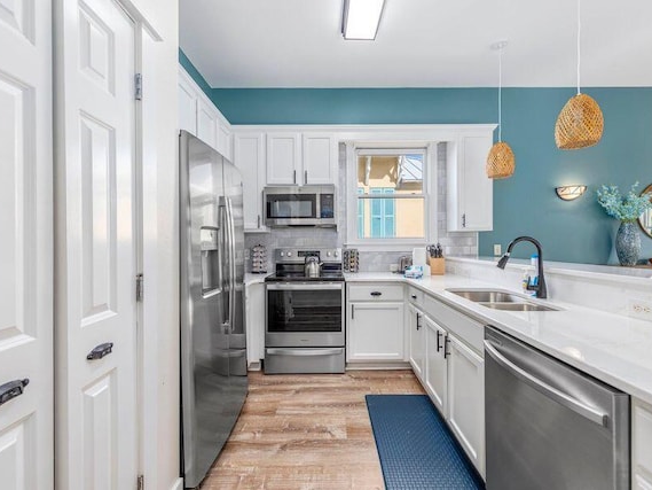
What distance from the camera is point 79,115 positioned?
40.7 inches

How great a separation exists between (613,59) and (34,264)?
453cm

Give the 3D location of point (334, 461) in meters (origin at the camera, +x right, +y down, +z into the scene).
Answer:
(0.05, 1.21, 1.89)

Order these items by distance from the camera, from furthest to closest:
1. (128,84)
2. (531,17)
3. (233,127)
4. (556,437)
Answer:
1. (233,127)
2. (531,17)
3. (128,84)
4. (556,437)

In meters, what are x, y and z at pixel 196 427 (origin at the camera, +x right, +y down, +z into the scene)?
(-0.65, 0.91, 1.70)

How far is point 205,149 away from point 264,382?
2.02m

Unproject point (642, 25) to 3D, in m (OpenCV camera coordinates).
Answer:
(2.53, -1.75, 2.64)

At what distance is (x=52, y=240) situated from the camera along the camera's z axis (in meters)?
0.96

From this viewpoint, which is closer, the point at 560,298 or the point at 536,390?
the point at 536,390

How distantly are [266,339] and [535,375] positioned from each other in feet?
7.74

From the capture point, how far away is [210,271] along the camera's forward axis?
185 cm

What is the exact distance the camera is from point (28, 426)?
88 centimetres

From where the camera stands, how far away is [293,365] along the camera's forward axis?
10.1 ft

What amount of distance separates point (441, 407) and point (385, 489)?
2.17 ft

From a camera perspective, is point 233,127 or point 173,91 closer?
point 173,91

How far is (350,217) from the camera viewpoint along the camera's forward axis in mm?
3728

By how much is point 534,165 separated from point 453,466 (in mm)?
3277

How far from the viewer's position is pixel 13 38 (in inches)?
32.4

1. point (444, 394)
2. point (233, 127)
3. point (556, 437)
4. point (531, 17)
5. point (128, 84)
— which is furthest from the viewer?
point (233, 127)

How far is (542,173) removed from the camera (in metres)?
3.73

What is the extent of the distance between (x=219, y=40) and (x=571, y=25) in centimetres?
283

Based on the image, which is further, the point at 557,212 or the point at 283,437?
the point at 557,212

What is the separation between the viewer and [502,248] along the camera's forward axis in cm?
373
